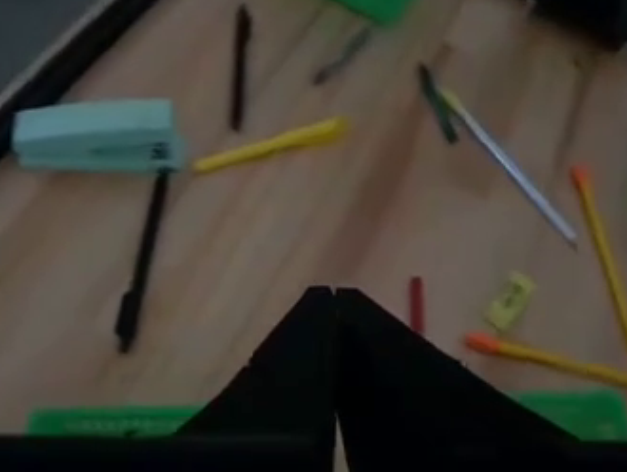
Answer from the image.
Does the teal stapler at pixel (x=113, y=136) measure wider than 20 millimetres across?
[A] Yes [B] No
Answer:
A
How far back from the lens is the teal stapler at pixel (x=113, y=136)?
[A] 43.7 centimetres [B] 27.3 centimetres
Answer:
A
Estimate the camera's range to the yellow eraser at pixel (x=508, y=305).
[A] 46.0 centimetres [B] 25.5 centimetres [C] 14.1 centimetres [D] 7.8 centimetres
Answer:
A
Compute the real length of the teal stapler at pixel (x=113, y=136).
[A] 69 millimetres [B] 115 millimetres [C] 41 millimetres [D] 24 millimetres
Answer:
B
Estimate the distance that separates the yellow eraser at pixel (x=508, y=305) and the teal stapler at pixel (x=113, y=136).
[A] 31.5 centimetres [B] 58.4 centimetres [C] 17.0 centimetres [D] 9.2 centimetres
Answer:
A
